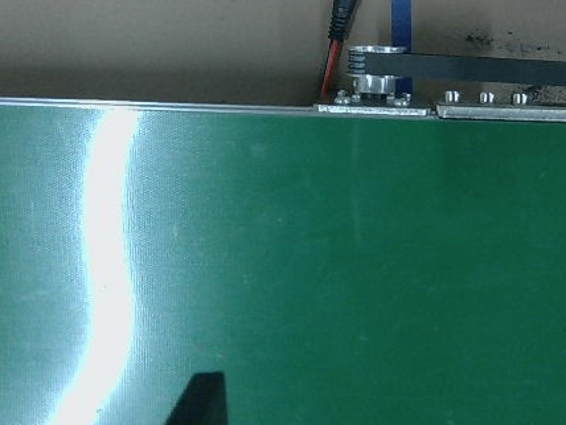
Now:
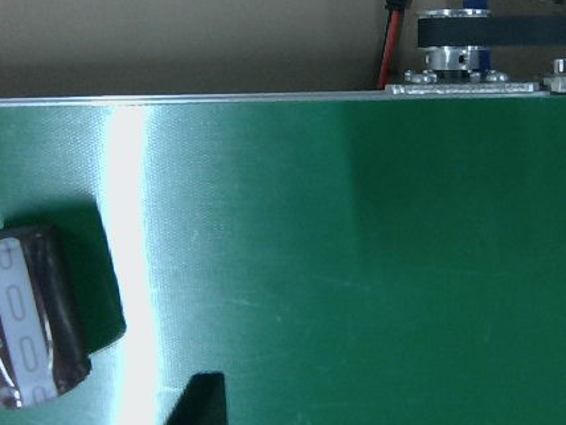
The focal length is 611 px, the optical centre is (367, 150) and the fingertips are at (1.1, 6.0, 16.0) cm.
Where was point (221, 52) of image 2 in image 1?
[194, 65]
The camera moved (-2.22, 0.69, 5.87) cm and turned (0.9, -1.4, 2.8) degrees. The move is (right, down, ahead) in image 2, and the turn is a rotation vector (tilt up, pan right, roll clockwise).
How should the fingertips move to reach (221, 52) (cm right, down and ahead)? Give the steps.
In image 1: (194, 65)
Lens distortion: small
With the camera's turn undone = (194, 65) rotated by (-0.9, 1.4, -2.8) degrees = (207, 83)
Disparity in y = 83 - 52 = 31 px
Pixels from centre = 83 - 150 = -67 px
Depth = (focal length * move down - pixels from centre * move ahead) / disparity = (611 * 0.69 - (-67) * 5.87) / 31 = (421.59 - (-393.29)) / 31 = 814.88 / 31 = 26.3 cm
Right of the camera = (x - centre x) * depth / focal length = (221 - 367) * 26.3 / 611 = -6.3 cm
Down from the camera = (y - centre y) * depth / focal length = (52 - 150) * 26.3 / 611 = -4.2 cm
From the fingertips = (right, down, depth) - fingertips = (-6.3, -4.2, 26.3) - (1.1, 6.0, 16.0) = (-7.4, -10.2, 10.3) cm
Between the fingers? no
